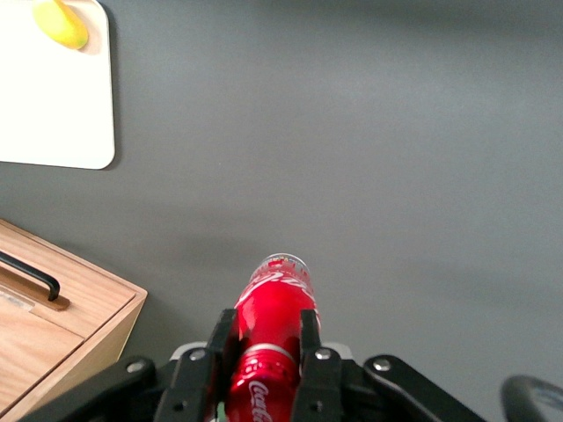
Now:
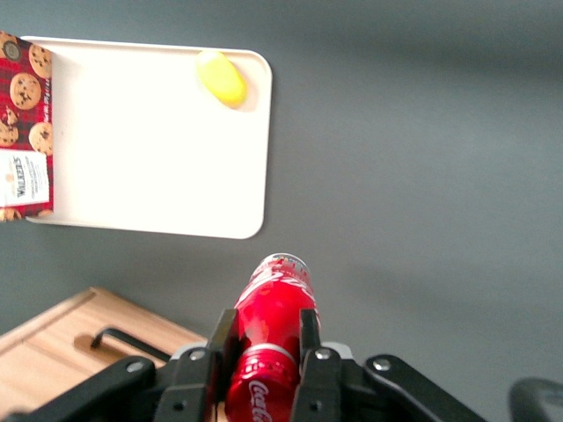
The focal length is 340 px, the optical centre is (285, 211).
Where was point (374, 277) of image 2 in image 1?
[216, 205]
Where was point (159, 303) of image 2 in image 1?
[39, 227]
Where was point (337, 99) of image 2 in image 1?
[169, 41]
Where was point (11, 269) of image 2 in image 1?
out of view
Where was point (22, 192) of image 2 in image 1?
out of view
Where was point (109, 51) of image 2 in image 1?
out of view
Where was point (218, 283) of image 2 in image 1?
[85, 209]
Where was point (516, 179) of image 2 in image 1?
[338, 115]
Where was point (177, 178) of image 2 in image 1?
[39, 115]
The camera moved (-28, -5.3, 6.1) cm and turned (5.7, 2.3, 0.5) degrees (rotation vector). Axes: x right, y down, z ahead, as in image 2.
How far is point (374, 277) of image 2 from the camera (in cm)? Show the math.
Match in image 1: (216, 205)
Lens distortion: small
Corrected for the turn = (216, 205) rotated by (-5.7, -2.3, -0.5) degrees = (201, 240)
Parallax in x = 201 − 374 = -173 px
Pixels from centre = 201 − 285 = -84 px
Depth = (focal length × move right − pixels from centre × move ahead) / parallax = (340 × (-28) − (-84) × 6.1) / (-173) = (-9520 − (-512.4)) / (-173) = -9007.6 / (-173) = 52.1 cm
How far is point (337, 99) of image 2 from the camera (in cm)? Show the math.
Match in image 1: (169, 41)
Lens distortion: small
Corrected for the turn = (169, 41) rotated by (-5.7, -2.3, -0.5) degrees = (158, 80)
Parallax in x = 158 − 337 = -179 px
Pixels from centre = 158 − 285 = -127 px
Depth = (focal length × move right − pixels from centre × move ahead) / parallax = (340 × (-28) − (-127) × 6.1) / (-179) = (-9520 − (-774.7)) / (-179) = -8745.3 / (-179) = 48.9 cm
